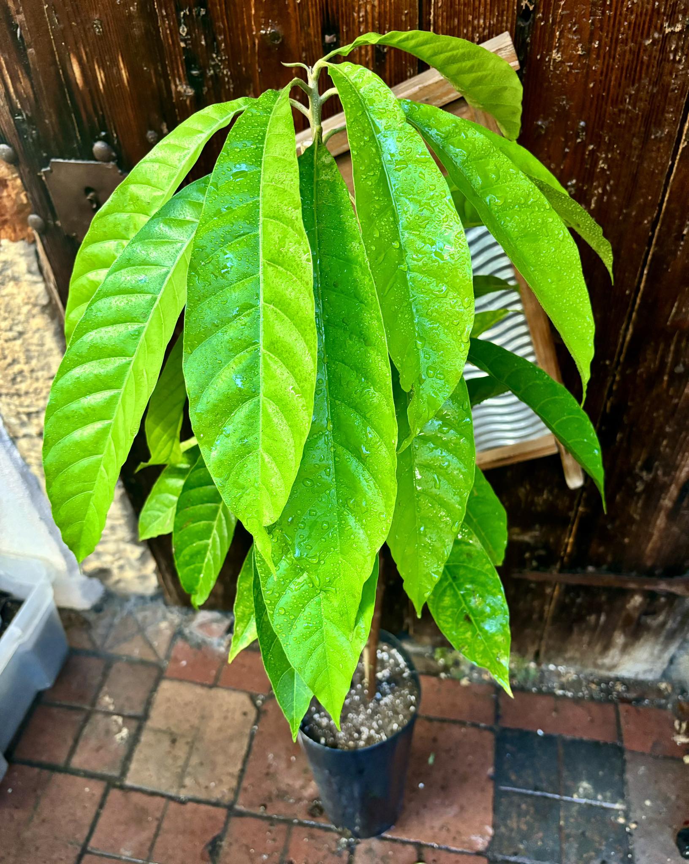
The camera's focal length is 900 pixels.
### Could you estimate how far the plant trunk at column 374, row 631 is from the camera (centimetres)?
89.7

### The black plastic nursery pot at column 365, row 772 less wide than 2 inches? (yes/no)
No

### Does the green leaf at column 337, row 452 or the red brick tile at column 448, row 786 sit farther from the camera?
red brick tile

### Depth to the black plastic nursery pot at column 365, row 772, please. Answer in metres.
0.951

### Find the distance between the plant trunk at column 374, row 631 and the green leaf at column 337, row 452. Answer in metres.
0.362

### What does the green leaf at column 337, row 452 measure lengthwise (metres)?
0.369

